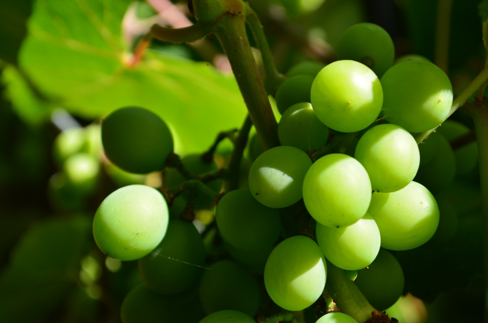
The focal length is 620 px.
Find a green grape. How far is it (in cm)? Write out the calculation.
Pixel: (130, 222)
Edges: (102, 250), (159, 194)
Size in pixels = √((159 − 102)² + (250 − 194)²) = 80 px
Actual size ≈ 1.6 cm
Depth = focal length × actual size / size in pixels = 620 × 1.6 / 80 = 12.4 cm
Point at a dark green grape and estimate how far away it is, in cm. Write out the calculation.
Pixel: (175, 259)
Edges: (154, 290), (194, 226)
Size in pixels = √((194 − 154)² + (290 − 226)²) = 75 px
Actual size ≈ 1.6 cm
Depth = focal length × actual size / size in pixels = 620 × 1.6 / 75 = 13.2 cm
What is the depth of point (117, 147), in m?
0.137
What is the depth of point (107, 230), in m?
0.119
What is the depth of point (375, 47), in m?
0.131
